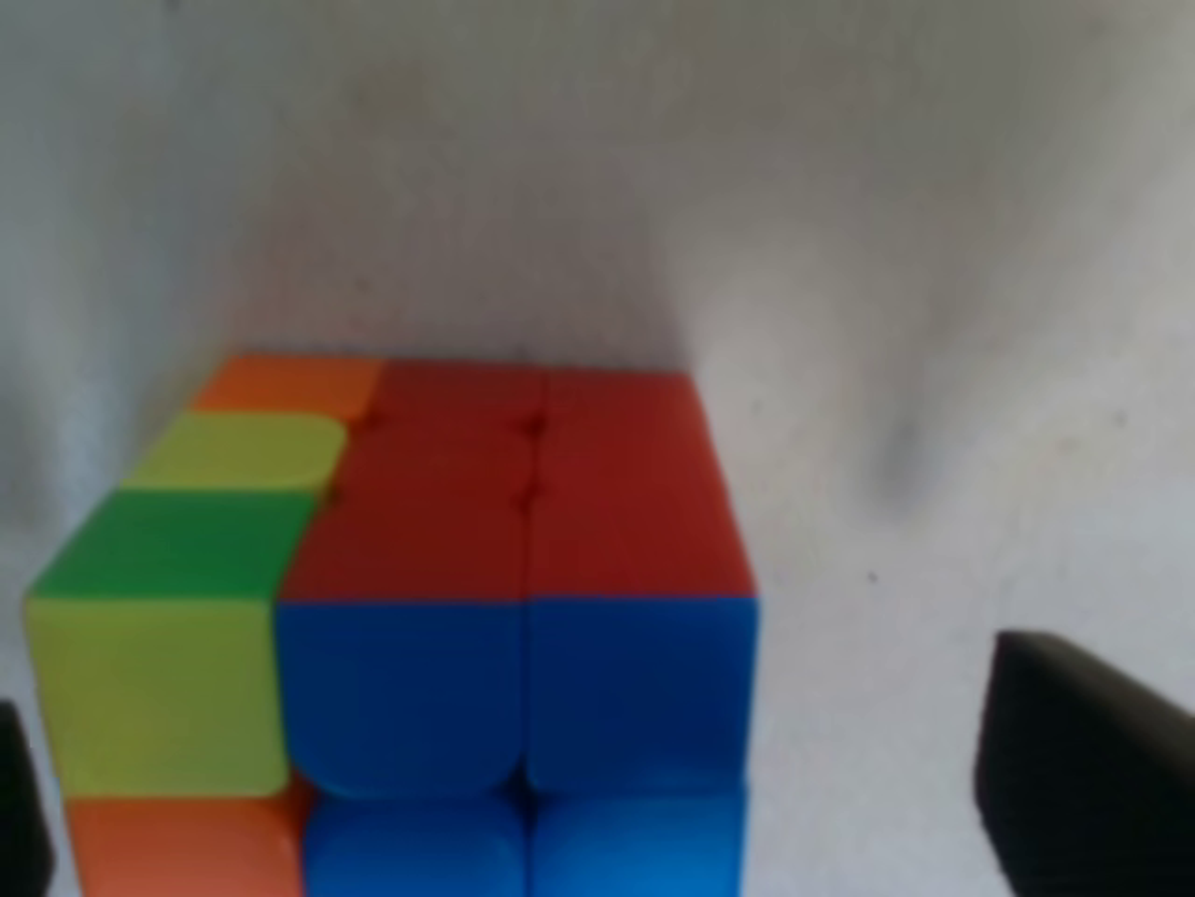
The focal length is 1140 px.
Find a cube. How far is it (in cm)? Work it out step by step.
Location: (654, 845)
Edges: (533, 843), (742, 843)
Size in pixels = 742 − 533 = 209 px
Real size ≈ 1.9 cm
Depth = focal length × real size ÷ size in pixels = 1140 × 1.9 ÷ 209 = 10.4 cm
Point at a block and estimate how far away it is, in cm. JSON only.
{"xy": [152, 612], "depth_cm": 9.2}
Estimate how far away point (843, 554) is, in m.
0.158
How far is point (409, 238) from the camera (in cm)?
13.8
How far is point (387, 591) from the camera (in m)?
0.093
